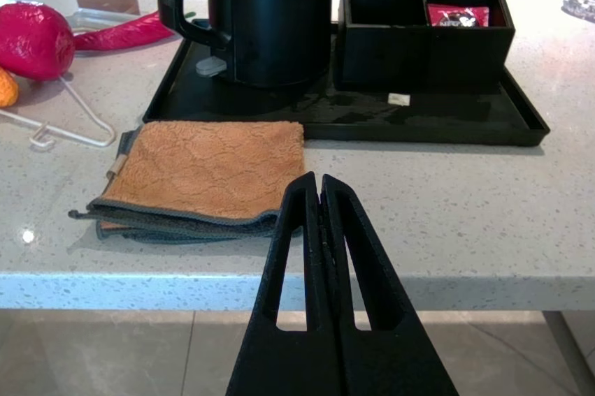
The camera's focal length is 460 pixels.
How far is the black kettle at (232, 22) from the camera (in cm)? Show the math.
Actual size ≈ 16.8 cm
Edge pixels: (163, 22), (330, 22)
Size in pixels = 330 - 163 = 167 px
Depth = focal length * actual size / size in pixels = 460 * 16.8 / 167 = 46.3 cm
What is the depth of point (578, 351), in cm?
122.8
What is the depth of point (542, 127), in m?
0.40
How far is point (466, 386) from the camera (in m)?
1.16
